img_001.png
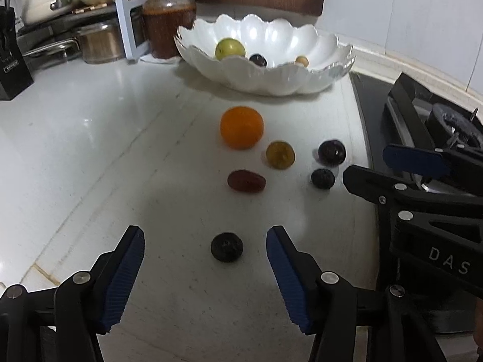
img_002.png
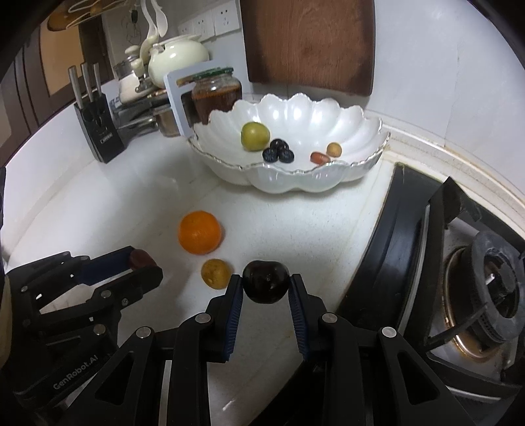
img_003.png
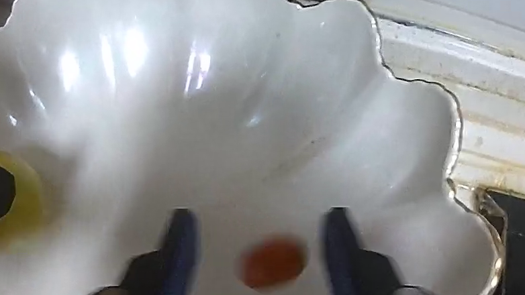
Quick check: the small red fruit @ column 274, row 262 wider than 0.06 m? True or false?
false
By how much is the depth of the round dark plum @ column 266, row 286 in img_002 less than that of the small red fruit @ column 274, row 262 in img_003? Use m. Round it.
0.07
